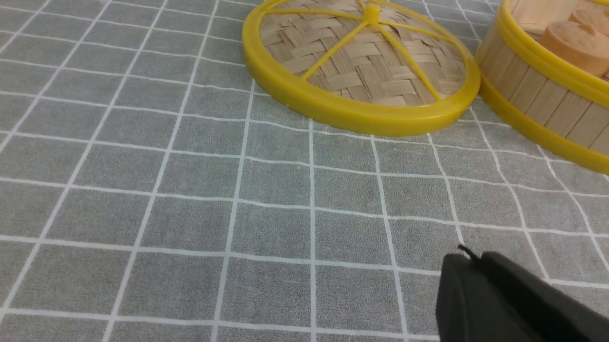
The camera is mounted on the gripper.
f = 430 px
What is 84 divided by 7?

It's 12.

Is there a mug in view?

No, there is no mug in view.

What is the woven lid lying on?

It is lying on a grey cloth with a white grid pattern.

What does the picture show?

A round woven lid with a yellow rim lies on a grey checked cloth beside a yellow-rimmed basket, with a dark gripper at the lower right.

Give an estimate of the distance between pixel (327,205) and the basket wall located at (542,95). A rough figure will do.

Estimated: 21 cm.

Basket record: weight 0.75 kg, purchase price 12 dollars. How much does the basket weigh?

0.75 kg

